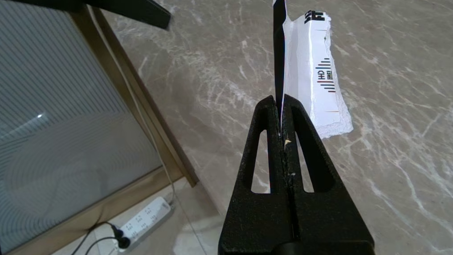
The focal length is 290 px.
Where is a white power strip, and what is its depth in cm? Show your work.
Position in the image: (153, 215)
Edges: (134, 216), (149, 233)
Span in pixels = sqrt((149 - 134)^2 + (233 - 216)^2) = 23 px
Actual span ≈ 8.7 cm
Depth = focal length * actual span / span in pixels = 290 * 8.7 / 23 = 109.7 cm
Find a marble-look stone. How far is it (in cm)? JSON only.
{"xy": [434, 12], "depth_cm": 33.3}
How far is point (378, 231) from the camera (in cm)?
18.3
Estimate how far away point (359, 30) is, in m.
0.326
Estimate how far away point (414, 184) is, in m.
0.201
